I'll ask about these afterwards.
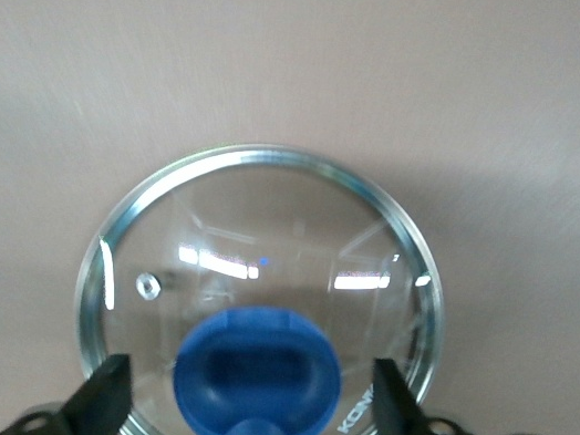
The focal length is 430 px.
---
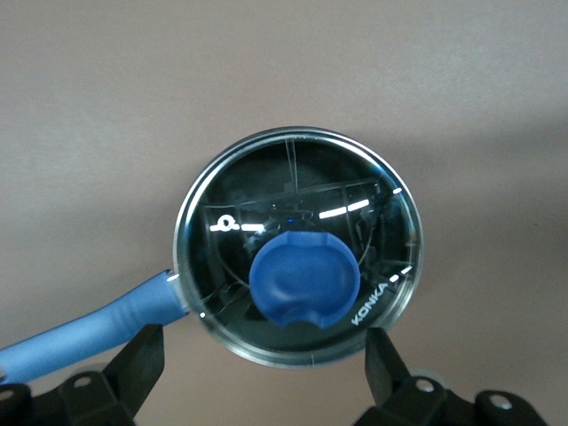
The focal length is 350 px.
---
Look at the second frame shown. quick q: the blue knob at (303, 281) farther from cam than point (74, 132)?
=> No.
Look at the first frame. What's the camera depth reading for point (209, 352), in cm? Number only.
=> 15.3
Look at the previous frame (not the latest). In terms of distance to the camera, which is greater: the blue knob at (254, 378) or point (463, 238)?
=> point (463, 238)
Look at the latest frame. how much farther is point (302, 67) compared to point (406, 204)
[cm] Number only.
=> 4.5
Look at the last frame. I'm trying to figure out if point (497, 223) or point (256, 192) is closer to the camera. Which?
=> point (256, 192)
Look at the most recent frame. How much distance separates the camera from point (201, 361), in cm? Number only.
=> 34.9
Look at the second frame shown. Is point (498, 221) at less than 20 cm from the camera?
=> No.
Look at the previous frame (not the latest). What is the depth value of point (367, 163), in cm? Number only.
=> 19.8
